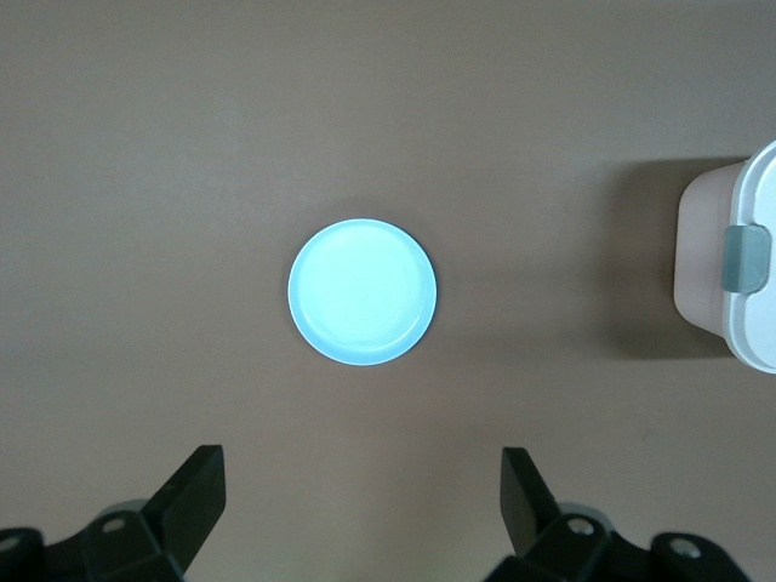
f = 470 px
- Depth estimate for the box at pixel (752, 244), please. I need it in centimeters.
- about 44.3 cm
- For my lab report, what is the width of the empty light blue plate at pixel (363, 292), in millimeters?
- about 188 mm
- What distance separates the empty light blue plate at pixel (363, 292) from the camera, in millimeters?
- about 605 mm
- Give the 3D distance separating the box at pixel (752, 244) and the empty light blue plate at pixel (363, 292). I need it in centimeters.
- about 41.6 cm
